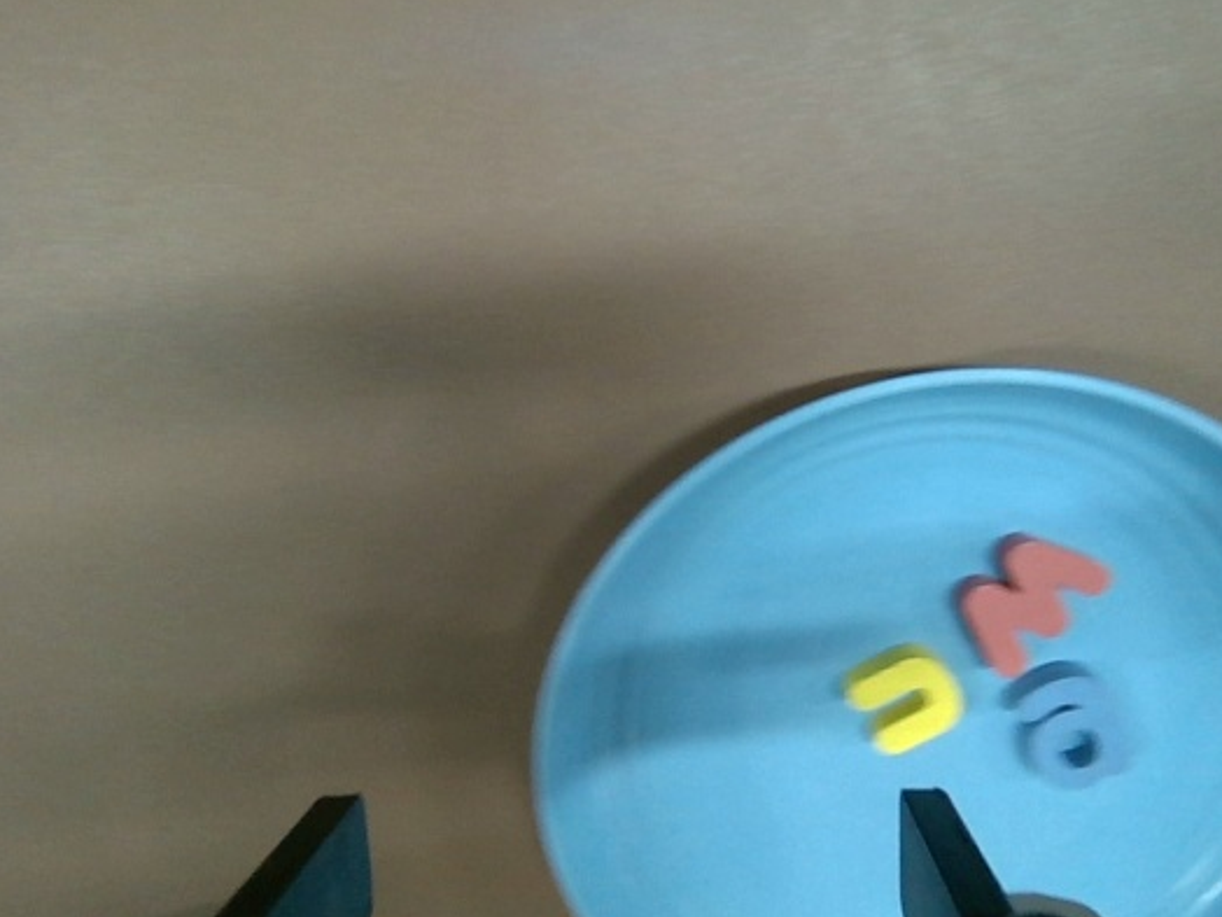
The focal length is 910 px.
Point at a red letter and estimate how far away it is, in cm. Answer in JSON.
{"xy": [1031, 600], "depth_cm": 21.0}
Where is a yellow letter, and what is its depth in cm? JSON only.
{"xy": [906, 698], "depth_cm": 22.4}
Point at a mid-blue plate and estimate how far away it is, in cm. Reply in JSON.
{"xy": [1216, 523], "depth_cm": 20.5}
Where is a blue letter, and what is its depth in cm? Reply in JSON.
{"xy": [1064, 726], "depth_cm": 21.9}
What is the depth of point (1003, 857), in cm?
23.7
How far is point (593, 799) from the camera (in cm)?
22.4
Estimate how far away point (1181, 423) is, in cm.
18.6
